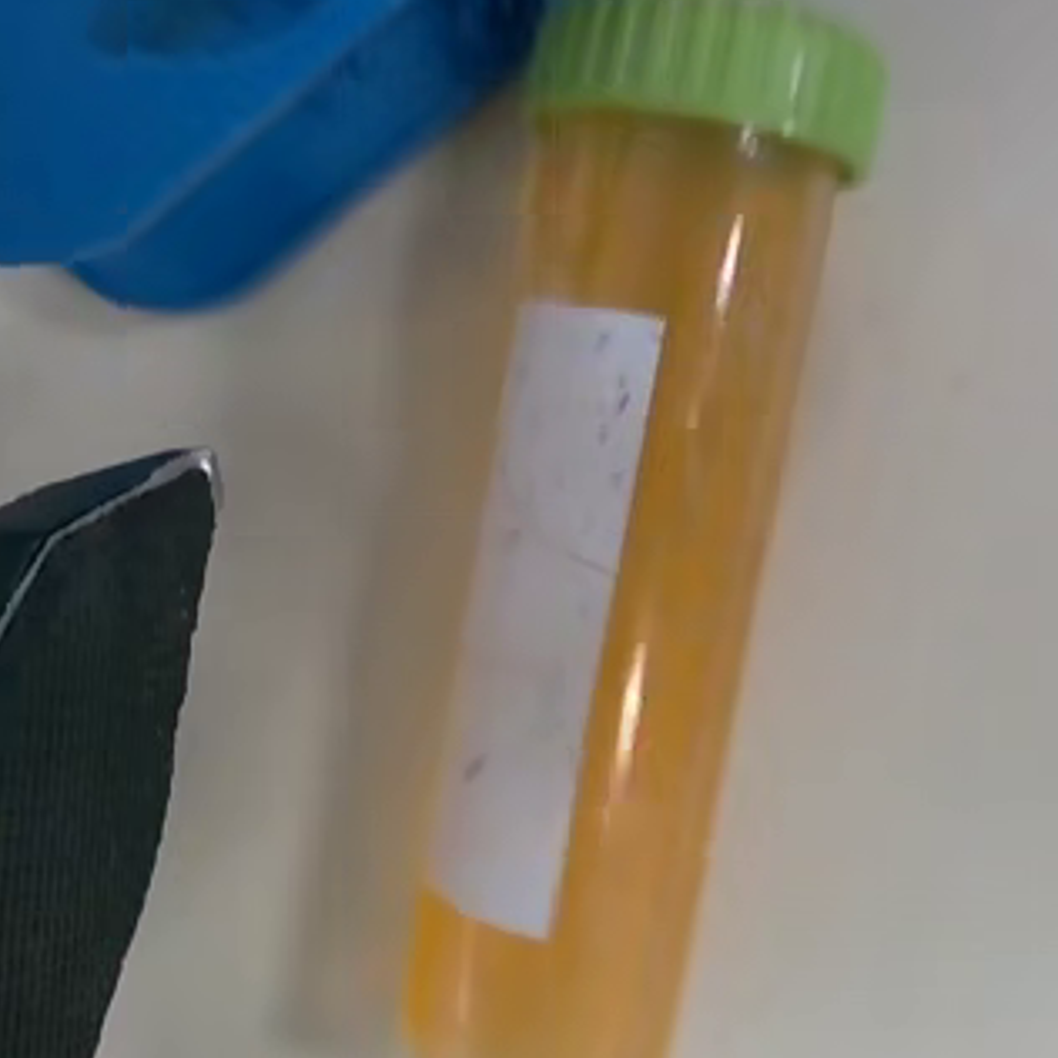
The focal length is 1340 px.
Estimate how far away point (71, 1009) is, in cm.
7.2
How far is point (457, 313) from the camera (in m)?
0.15
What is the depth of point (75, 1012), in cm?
7.2
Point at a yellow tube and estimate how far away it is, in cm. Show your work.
Pixel: (677, 222)
Opposite edges: (481, 556), (750, 610)
Apparent size = √((750 − 481)² + (610 − 556)²) = 274 px
True size ≈ 2.6 cm
Depth = focal length × true size / apparent size = 1340 × 2.6 / 274 = 12.7 cm
